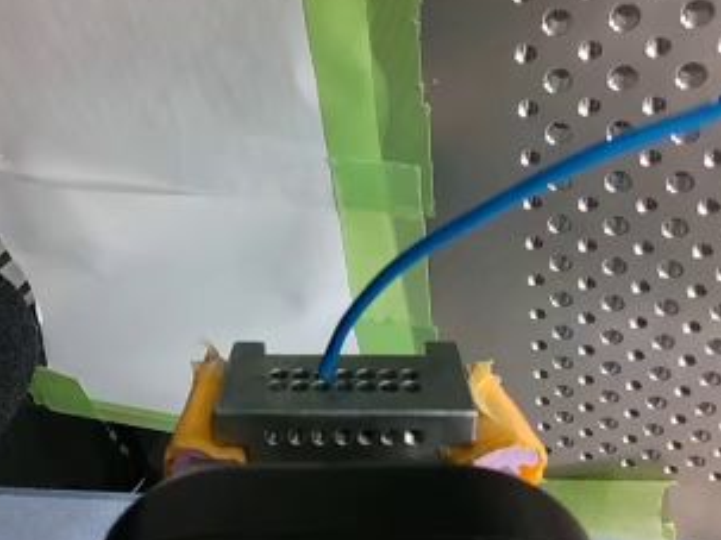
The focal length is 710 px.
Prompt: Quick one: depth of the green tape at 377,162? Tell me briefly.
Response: Somewhere near 29.4 centimetres.

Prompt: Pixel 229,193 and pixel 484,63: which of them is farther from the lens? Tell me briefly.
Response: Farther: pixel 229,193

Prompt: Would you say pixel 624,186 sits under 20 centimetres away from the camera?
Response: no

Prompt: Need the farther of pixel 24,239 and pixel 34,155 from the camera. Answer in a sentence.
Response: Pixel 24,239 is deeper.

